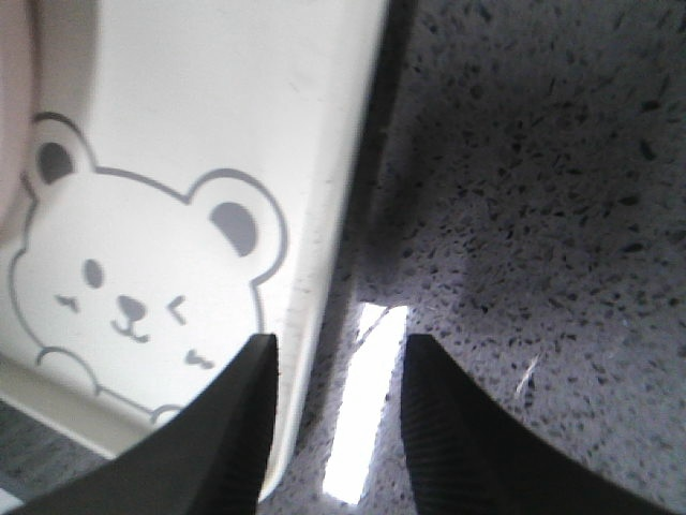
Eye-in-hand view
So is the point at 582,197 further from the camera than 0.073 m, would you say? yes
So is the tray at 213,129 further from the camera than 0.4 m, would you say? no
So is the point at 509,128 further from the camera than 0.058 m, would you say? yes
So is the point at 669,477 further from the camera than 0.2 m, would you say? no
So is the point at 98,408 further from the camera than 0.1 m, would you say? yes
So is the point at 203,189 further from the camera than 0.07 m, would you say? yes
